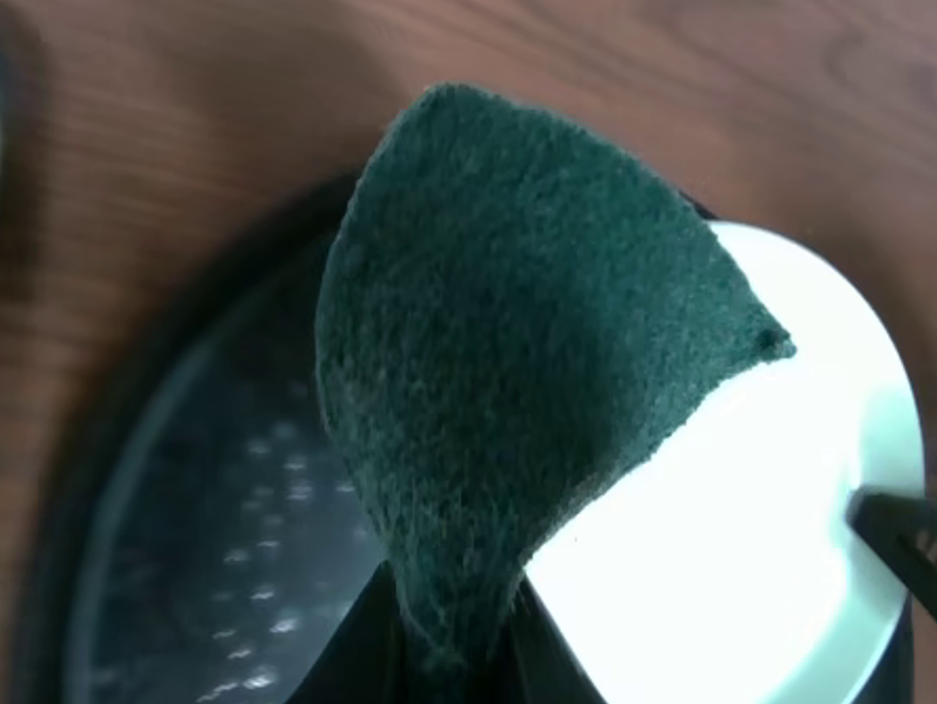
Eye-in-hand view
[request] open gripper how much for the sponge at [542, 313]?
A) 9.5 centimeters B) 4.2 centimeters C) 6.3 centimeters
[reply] C
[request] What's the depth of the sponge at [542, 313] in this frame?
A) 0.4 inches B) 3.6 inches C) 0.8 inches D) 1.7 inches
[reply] B
